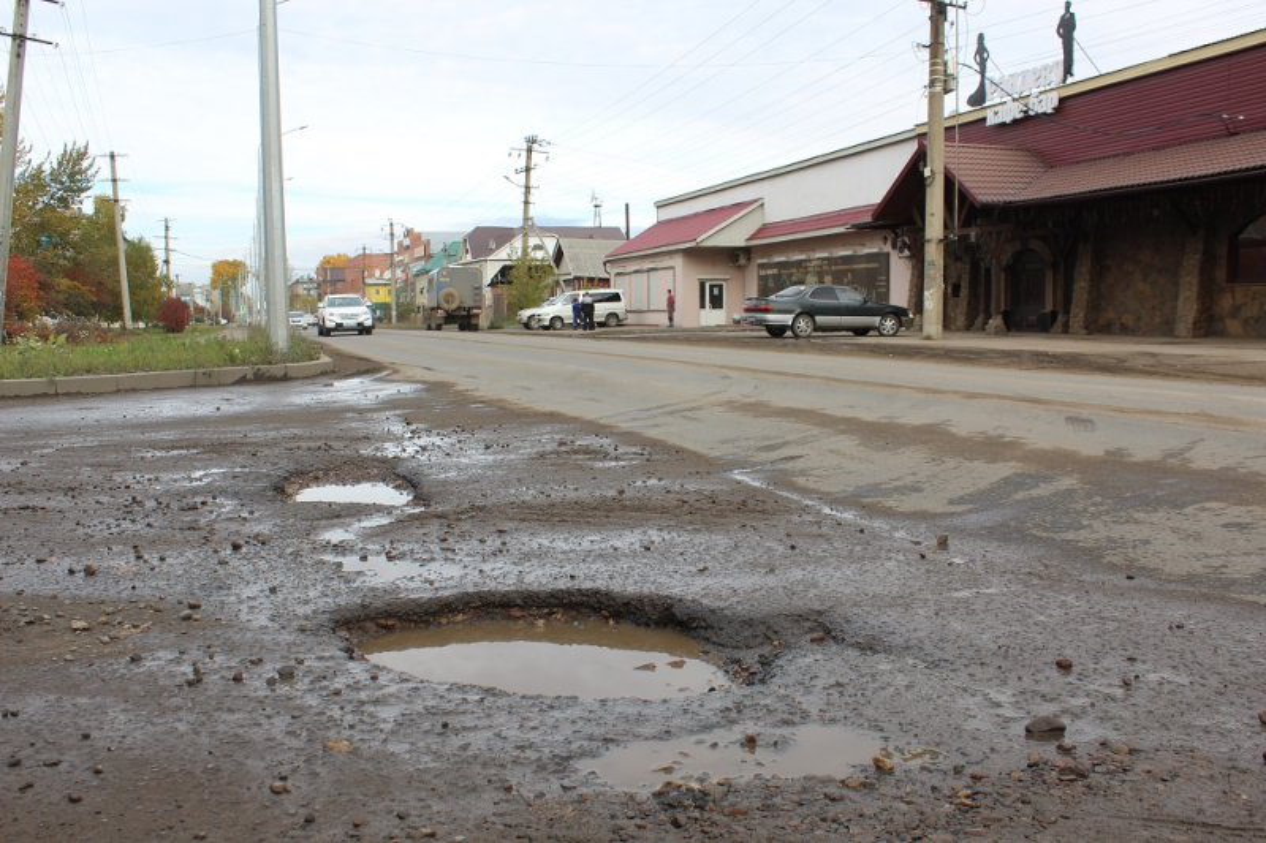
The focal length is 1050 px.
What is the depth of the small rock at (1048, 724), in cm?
298.8
